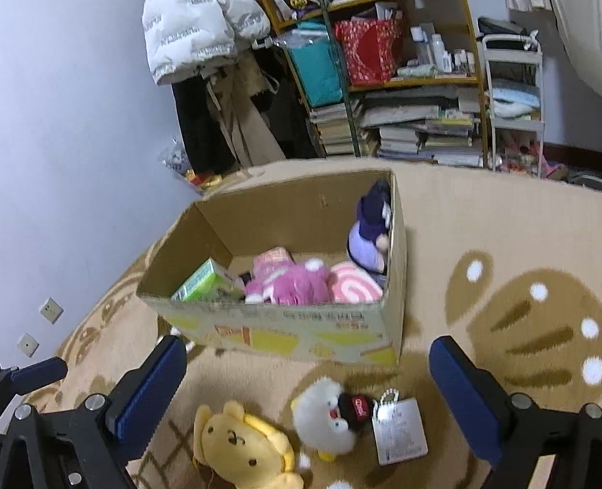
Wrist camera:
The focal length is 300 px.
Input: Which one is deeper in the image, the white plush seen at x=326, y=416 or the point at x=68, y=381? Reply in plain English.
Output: Depth comparison of the point at x=68, y=381 and the white plush seen at x=326, y=416: the farther is the point at x=68, y=381.
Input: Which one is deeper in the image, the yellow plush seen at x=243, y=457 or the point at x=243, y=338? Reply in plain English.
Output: Depth comparison of the point at x=243, y=338 and the yellow plush seen at x=243, y=457: the farther is the point at x=243, y=338.
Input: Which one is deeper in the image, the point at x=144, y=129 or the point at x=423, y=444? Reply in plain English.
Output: Depth comparison of the point at x=423, y=444 and the point at x=144, y=129: the farther is the point at x=144, y=129.
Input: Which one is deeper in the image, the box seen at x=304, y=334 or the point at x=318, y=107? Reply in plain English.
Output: Depth comparison of the point at x=318, y=107 and the box seen at x=304, y=334: the farther is the point at x=318, y=107.
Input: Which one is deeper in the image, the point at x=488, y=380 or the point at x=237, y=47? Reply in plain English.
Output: Depth comparison of the point at x=237, y=47 and the point at x=488, y=380: the farther is the point at x=237, y=47.
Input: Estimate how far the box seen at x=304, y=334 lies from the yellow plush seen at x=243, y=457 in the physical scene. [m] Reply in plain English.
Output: The distance from the yellow plush seen at x=243, y=457 to the box seen at x=304, y=334 is 0.114 m.
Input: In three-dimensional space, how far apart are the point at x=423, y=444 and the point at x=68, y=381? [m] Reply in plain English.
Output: The estimated distance from the point at x=68, y=381 to the point at x=423, y=444 is 0.528 m.
